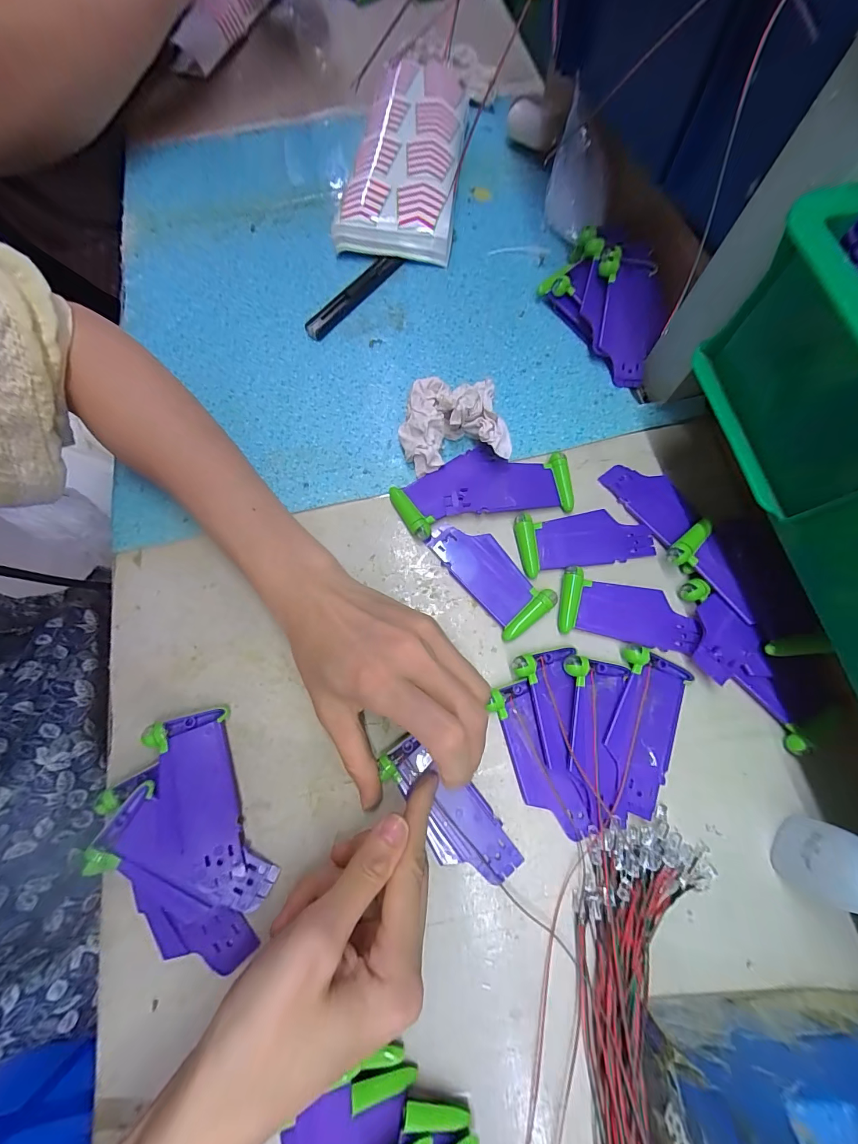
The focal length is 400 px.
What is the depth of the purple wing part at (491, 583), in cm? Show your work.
Edges: (439, 527), (525, 632)
Real size ≈ 9.1 cm
Size in the image = √((525 − 439)² + (632 − 527)²) = 136 px
Depth = focal length × real size ÷ size in the image = 400 × 9.1 ÷ 136 = 26.8 cm
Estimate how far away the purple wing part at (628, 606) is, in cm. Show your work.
Edges: (558, 600), (698, 625)
Real size ≈ 9.2 cm
Size in the image = √((698 − 558)² + (625 − 600)²) = 142 px
Depth = focal length × real size ÷ size in the image = 400 × 9.2 ÷ 142 = 25.9 cm
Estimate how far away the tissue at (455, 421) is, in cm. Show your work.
Edges: (398, 431), (509, 431)
Real size ≈ 7.8 cm
Size in the image = 509 − 398 = 111 px
Depth = focal length × real size ÷ size in the image = 400 × 7.8 ÷ 111 = 28.1 cm
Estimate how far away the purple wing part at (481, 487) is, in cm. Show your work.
Edges: (391, 503), (569, 469)
Real size ≈ 12.8 cm
Size in the image = √((569 − 391)² + (503 − 469)²) = 181 px
Depth = focal length × real size ÷ size in the image = 400 × 12.8 ÷ 181 = 28.3 cm
